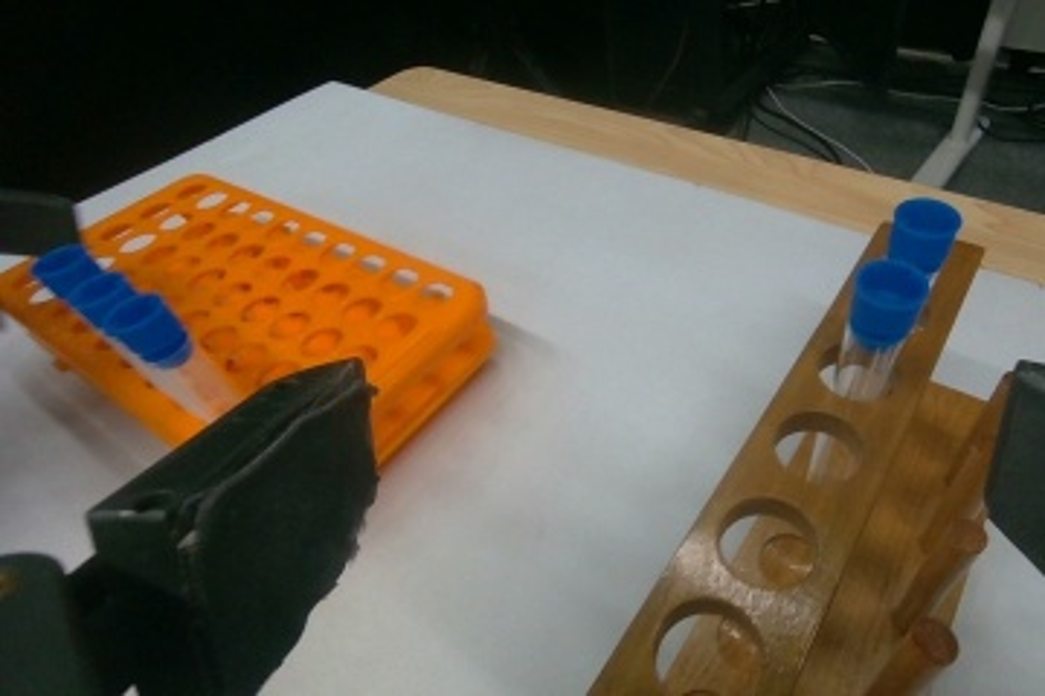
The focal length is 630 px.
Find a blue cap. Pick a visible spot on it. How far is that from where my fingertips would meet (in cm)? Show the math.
Where the fingertips would meet: pixel (664, 384), depth: about 11.2 cm
Blue cap: pixel (924, 216), depth: about 16.2 cm
Forward = object depth - fingertip depth = 16.2 - 11.2 = 5.0 cm
Right of the fingertips: about 7.1 cm
Down from the fingertips: about -4.0 cm
Straight-line distance = sqrt(forward^2 + right^2 + down^2) = sqrt(5.0^2 + 7.1^2 + (-4.0)^2) = 9.6 cm
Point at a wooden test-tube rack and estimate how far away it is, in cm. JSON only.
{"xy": [802, 604], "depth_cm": 13.5}
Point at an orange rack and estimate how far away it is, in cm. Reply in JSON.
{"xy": [291, 297], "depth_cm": 28.7}
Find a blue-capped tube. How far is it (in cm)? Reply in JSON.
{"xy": [143, 326], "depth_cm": 17.7}
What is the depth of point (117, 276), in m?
0.19
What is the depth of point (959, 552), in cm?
15.4
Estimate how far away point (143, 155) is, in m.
0.97
